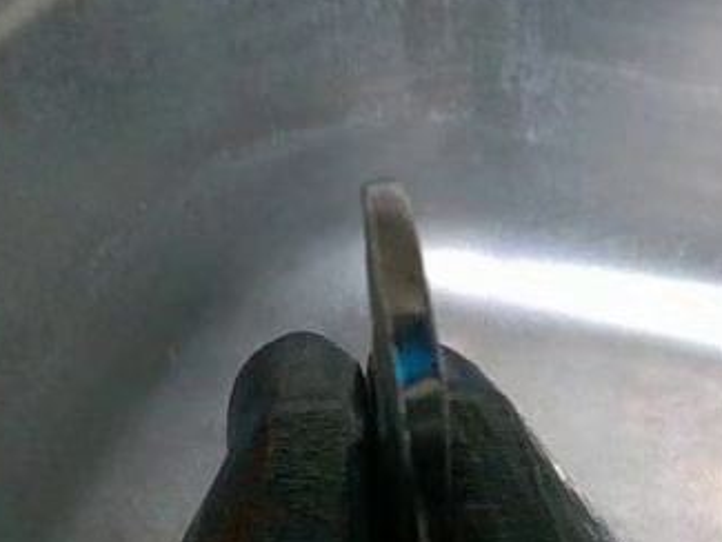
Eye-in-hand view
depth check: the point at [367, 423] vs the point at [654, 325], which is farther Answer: The point at [654, 325]
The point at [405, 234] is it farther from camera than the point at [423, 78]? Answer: Nope
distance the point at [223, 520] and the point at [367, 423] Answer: 0.017 m
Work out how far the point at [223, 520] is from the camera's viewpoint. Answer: 0.066 m
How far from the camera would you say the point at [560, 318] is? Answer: 0.338 m
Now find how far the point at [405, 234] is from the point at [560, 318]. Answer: 0.265 m
